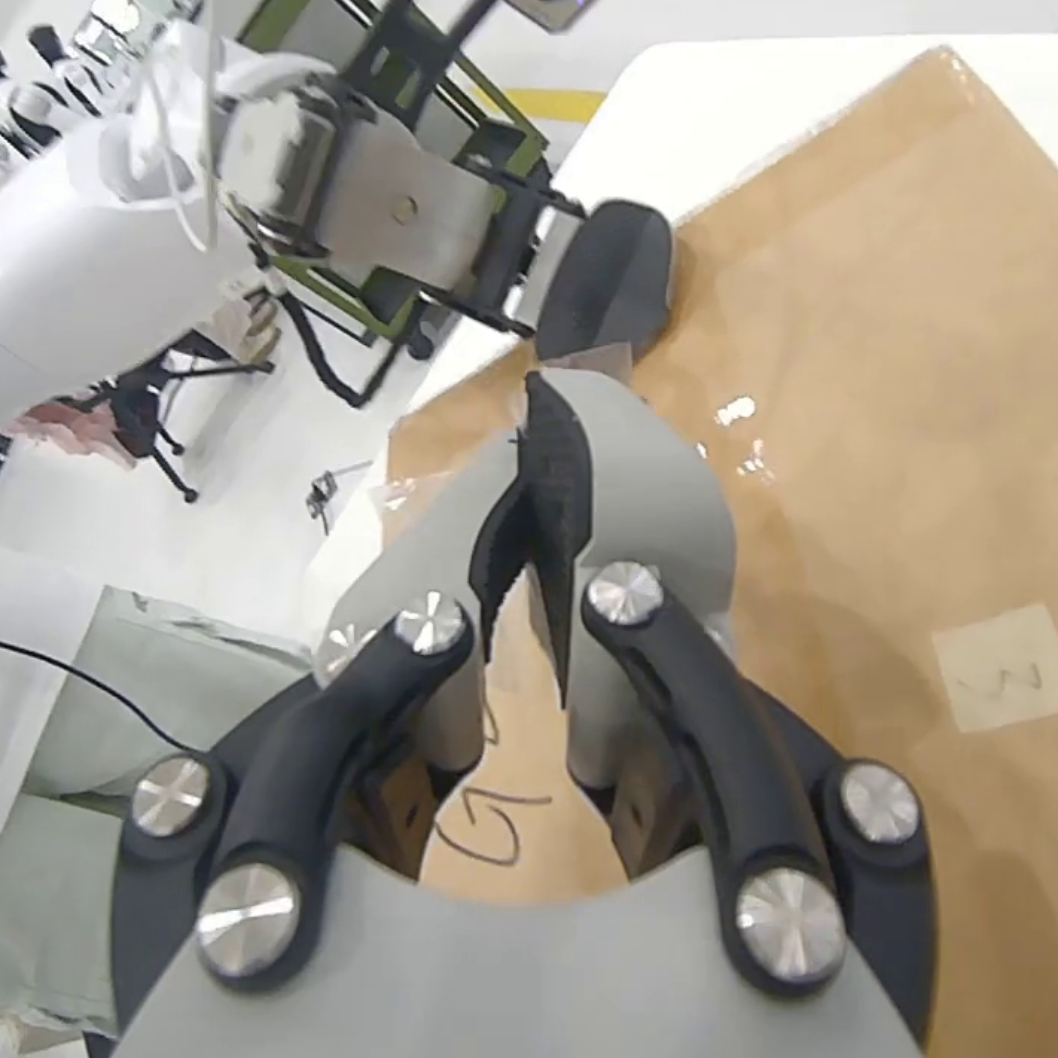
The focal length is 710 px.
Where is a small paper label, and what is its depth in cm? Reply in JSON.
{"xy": [1006, 668], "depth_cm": 12.0}
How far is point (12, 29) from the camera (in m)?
4.812
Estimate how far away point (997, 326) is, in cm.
14.6
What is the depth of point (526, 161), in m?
1.772
